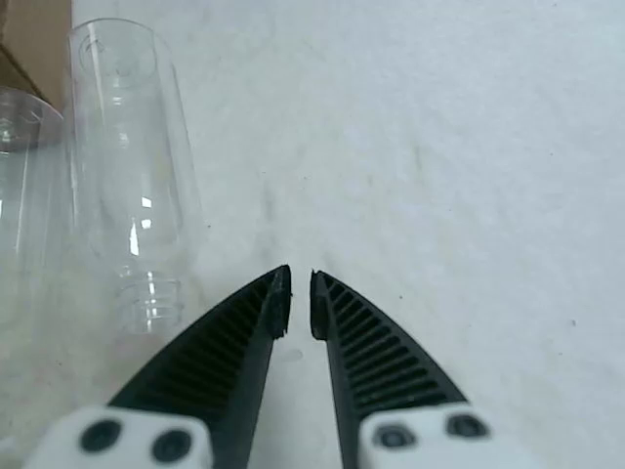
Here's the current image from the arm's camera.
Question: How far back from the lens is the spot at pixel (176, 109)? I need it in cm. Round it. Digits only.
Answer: 22

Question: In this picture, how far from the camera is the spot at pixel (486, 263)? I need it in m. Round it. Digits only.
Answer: 0.19

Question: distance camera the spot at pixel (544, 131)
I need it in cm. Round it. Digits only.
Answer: 22

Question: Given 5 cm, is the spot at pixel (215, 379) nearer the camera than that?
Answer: No.

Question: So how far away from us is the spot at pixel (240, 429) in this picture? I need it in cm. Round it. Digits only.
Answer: 9

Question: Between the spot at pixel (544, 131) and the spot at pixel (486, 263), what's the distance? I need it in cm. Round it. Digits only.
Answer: 8

